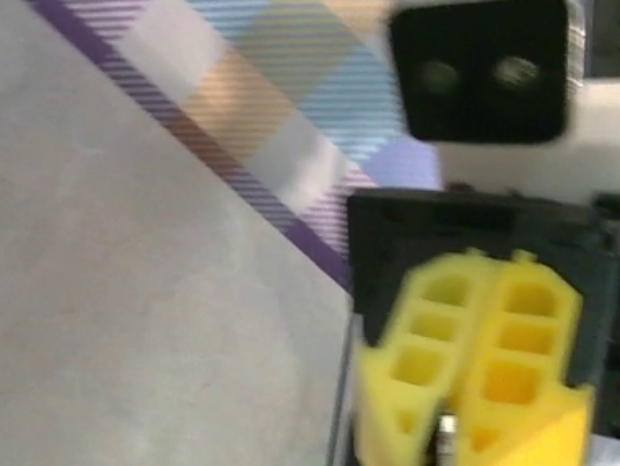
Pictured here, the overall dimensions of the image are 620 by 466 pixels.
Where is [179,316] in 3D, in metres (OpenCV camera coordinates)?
(-0.095, 0.061, 0.458)

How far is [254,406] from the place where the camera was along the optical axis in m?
0.458

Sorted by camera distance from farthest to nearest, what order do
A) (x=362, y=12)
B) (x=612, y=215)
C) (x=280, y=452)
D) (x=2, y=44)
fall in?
(x=362, y=12)
(x=2, y=44)
(x=280, y=452)
(x=612, y=215)

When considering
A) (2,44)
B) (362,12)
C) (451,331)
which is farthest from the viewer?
(362,12)

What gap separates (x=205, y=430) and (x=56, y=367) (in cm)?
11.1

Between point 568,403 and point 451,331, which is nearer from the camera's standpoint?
point 568,403

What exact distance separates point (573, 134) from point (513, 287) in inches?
1.80

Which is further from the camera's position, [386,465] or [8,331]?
[8,331]

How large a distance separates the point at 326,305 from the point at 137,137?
236 millimetres

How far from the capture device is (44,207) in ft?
1.393

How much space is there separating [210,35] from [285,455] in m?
0.407

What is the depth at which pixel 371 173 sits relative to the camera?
686 mm

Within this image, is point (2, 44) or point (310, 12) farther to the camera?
point (310, 12)

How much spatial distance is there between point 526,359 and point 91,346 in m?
0.305

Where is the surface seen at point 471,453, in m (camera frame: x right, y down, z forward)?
(0.032, 0.044, 0.127)

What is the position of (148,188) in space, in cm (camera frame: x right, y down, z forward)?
(-13.5, -3.7, 52.7)

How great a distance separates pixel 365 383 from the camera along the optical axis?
14.5 cm

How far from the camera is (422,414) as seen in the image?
0.439ft

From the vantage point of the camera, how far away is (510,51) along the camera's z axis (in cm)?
15.3

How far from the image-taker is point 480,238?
0.576 ft

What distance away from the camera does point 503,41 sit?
5.96 inches

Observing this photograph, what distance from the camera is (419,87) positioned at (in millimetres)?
166

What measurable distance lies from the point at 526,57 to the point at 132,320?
0.332 m
